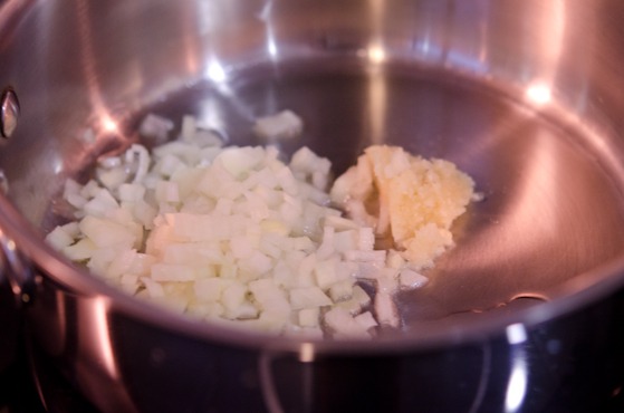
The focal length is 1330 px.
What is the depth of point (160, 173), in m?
0.47
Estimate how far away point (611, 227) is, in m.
0.46
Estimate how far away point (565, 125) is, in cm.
50.6
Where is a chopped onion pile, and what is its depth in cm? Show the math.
Location: (241, 238)
Opposite edges: (67, 201), (425, 278)
Apparent span = sqrt((425 - 67)^2 + (278 - 201)^2) = 366 px
True span: about 12.0 cm
Distance from the camera = focal length * true span / apparent span = 1330 * 12.0 / 366 = 43.6 cm
